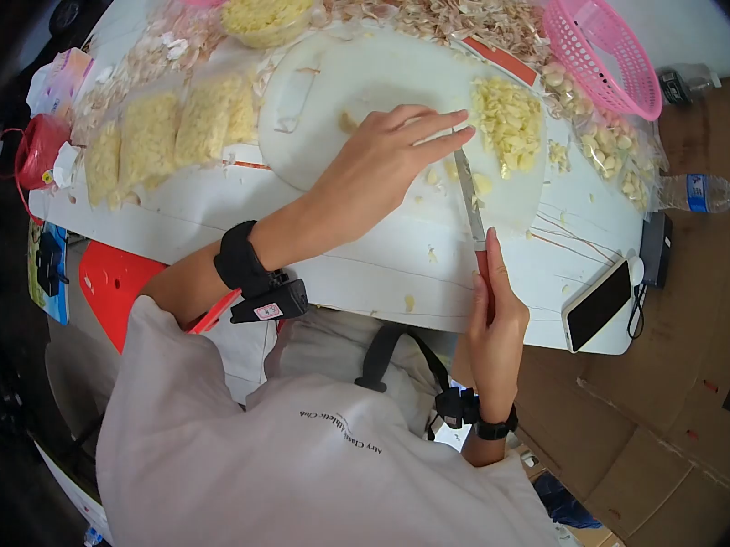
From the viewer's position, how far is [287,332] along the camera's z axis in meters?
0.41

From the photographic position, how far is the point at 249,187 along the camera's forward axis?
250 millimetres

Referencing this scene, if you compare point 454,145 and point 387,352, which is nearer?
point 454,145

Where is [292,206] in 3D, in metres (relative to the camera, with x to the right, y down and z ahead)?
(-0.056, -0.051, 0.203)

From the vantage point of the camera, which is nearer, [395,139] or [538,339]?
[395,139]

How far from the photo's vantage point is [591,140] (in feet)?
0.82

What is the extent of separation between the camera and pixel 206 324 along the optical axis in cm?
21.5

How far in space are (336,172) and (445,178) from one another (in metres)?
0.12

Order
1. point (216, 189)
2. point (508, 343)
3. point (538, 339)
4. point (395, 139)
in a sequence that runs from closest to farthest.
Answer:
point (395, 139) → point (508, 343) → point (216, 189) → point (538, 339)

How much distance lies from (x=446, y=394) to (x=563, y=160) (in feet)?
1.07

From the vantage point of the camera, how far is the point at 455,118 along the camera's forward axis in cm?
20.1

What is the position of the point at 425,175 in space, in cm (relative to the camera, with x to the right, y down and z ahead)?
(5.7, -9.5, 25.4)

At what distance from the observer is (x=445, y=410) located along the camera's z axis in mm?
286

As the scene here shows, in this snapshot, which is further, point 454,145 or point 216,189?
point 216,189

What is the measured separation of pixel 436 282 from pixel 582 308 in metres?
0.23

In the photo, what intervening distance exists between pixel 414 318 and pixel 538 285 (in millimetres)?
162

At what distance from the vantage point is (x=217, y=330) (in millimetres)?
1022

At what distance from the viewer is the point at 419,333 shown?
16.90 inches

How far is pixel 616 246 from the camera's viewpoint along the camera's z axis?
0.30m

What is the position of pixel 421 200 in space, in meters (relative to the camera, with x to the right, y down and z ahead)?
(0.054, -0.071, 0.261)

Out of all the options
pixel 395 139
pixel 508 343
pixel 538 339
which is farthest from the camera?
pixel 538 339

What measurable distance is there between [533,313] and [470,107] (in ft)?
0.84

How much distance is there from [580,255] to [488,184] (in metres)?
0.18
